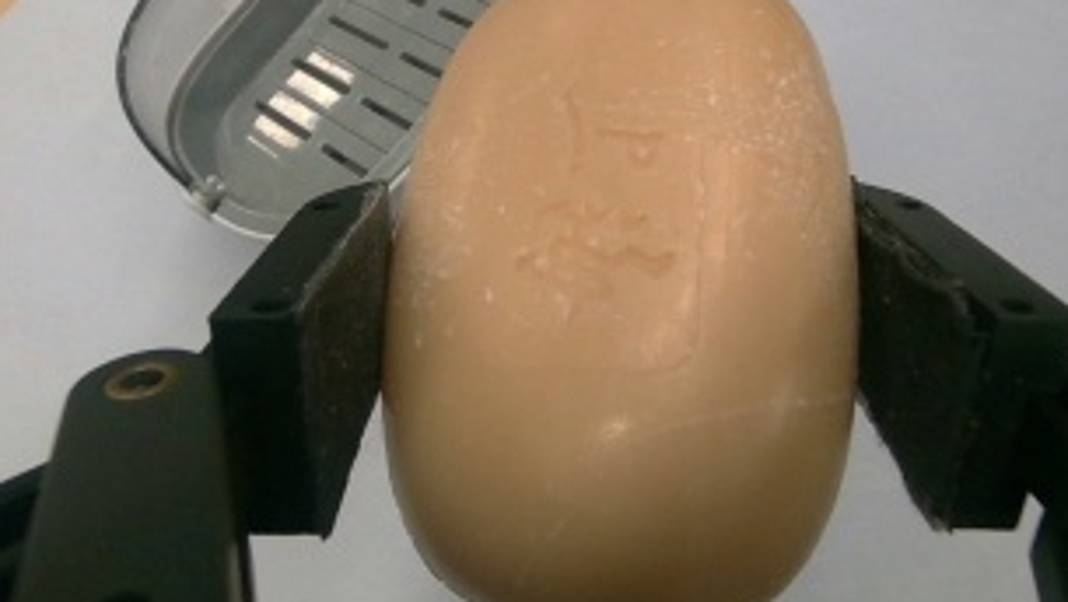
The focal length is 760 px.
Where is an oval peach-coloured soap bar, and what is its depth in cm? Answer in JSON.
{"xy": [618, 334], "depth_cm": 8.0}
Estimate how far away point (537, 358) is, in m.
0.081
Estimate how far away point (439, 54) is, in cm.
20.0
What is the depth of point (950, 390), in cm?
7.7
